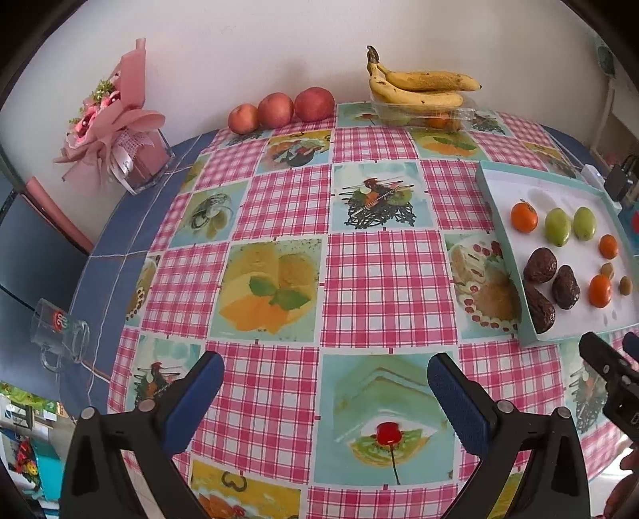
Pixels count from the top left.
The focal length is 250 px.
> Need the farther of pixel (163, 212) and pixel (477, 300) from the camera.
Pixel (163, 212).
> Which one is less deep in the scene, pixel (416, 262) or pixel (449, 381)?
Pixel (449, 381).
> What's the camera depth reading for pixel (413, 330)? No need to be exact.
0.20 metres.
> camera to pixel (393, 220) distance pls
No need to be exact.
0.26 metres.
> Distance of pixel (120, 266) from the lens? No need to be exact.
0.32 metres.
